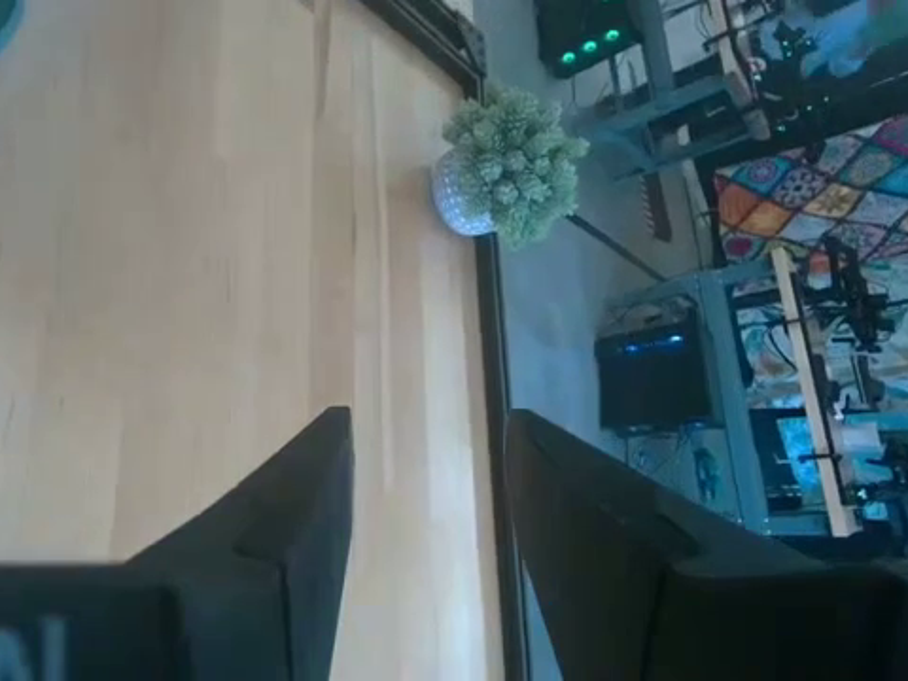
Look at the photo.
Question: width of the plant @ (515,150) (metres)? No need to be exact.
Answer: Close to 0.14 metres.

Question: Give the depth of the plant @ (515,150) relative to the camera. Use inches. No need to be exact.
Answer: Roughly 22 inches from the viewpoint.

